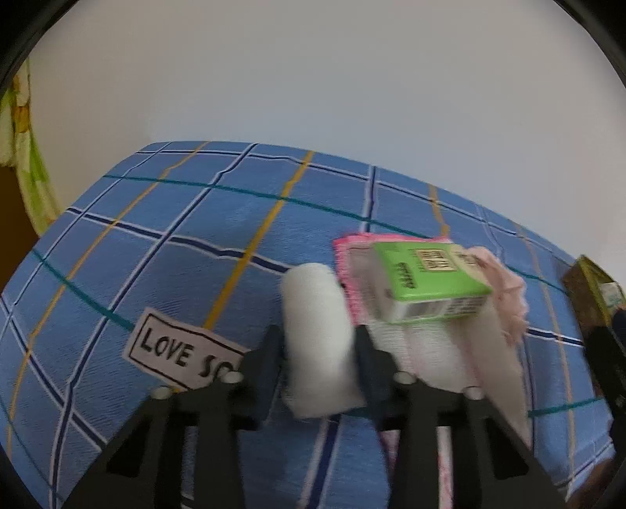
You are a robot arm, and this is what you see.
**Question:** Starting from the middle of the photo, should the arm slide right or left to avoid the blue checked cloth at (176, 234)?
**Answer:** Right

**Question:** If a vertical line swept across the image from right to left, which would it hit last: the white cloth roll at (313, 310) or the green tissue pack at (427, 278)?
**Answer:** The white cloth roll

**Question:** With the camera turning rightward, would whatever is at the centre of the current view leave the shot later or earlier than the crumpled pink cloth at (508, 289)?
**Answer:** Earlier

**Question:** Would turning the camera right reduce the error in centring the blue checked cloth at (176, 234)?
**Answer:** No

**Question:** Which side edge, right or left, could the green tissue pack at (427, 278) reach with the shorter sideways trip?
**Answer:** Right

